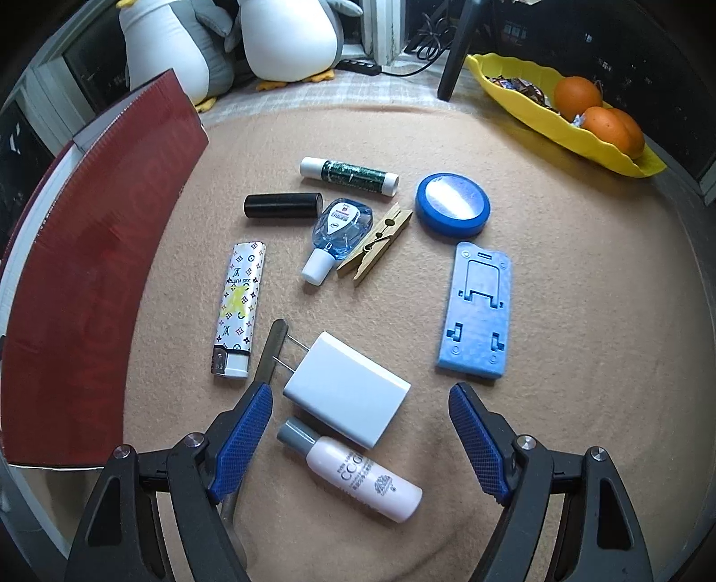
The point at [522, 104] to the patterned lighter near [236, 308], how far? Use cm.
approximately 28.5cm
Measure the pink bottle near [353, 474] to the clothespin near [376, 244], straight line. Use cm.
approximately 11.8cm
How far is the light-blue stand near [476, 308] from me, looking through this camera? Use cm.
approximately 14.0cm
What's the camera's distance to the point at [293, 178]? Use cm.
approximately 18.9cm
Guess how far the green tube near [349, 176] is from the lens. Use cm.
approximately 17.0cm
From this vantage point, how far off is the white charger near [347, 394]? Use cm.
approximately 11.3cm
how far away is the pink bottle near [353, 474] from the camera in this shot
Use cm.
approximately 10.4cm
